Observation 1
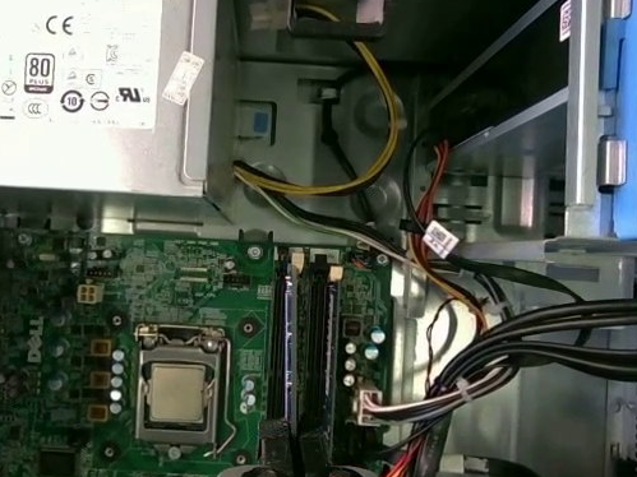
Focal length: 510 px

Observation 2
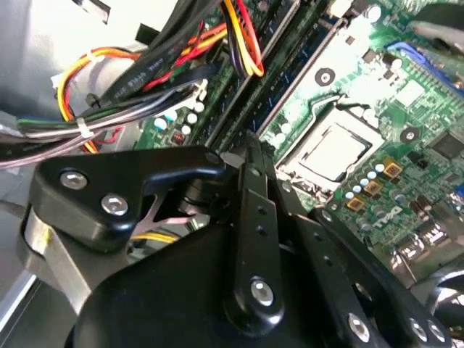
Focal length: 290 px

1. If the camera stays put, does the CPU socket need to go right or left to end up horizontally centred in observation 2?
left
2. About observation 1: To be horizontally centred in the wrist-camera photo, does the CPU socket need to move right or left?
right
